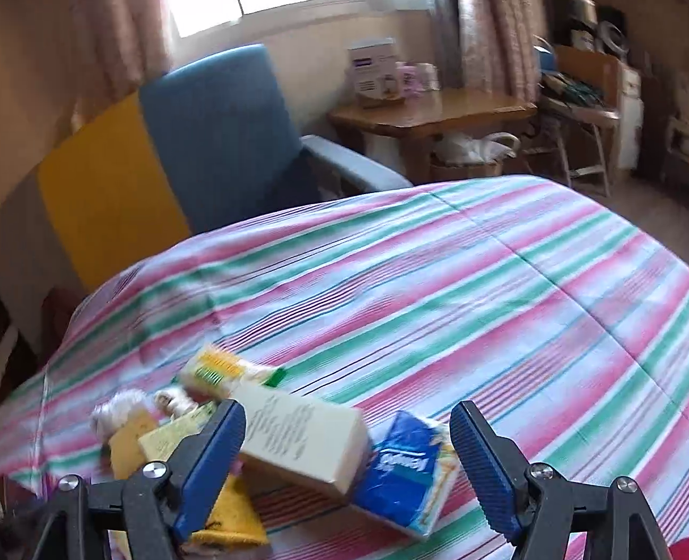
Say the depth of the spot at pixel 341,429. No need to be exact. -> 178 millimetres.
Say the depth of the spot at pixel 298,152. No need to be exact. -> 850 millimetres.
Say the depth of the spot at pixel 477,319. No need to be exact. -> 278 millimetres.
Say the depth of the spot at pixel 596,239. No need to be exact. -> 322 millimetres.
